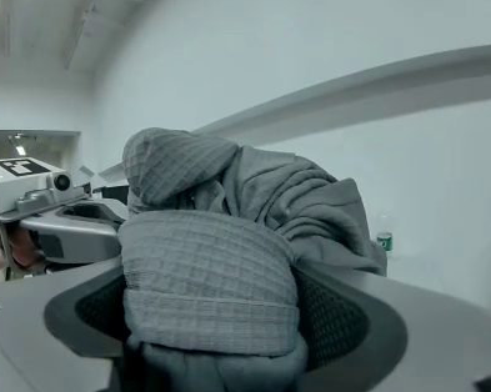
**Compare the soft grey cloth located at (210, 289) with the spot at (248, 47): which one is closer to the camera?**
That would be the soft grey cloth located at (210, 289).

**Compare the spot at (338, 158) with the spot at (53, 83): which one is closer to the camera?**
That would be the spot at (338, 158).

**Compare the spot at (212, 75) with the spot at (105, 72): which one is closer to the camera?**
That would be the spot at (212, 75).

